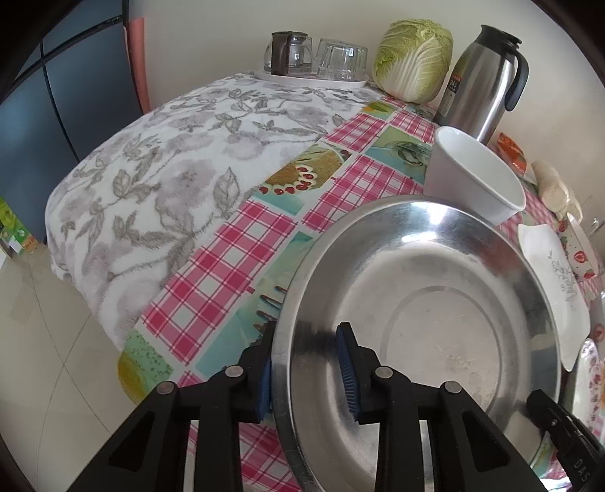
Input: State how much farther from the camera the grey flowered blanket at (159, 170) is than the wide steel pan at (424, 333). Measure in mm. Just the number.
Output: 58
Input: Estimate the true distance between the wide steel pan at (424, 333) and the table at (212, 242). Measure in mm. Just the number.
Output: 157
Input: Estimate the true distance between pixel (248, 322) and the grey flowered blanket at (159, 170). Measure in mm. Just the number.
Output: 190
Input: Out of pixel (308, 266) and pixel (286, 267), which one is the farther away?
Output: pixel (286, 267)
